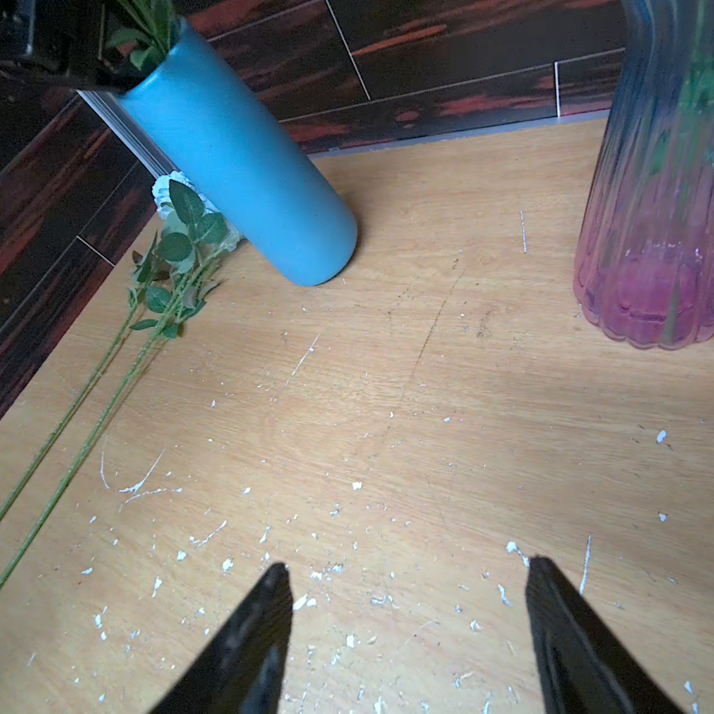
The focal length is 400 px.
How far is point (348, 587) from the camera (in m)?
0.267
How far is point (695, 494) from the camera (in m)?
0.224
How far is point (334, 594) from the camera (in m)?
0.269
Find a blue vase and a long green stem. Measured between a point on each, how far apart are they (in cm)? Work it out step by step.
Blue vase: at (192, 105), depth ≈ 28.9 cm
Long green stem: at (97, 373), depth ≈ 49.5 cm
Difference across the image ≈ 29.5 cm
Depth difference = 49.5 - 28.9 = 20.6 cm
Straight-line distance = √(difference across the image² + depth difference²) = √(29.5² + 20.6²) = 36.0 cm
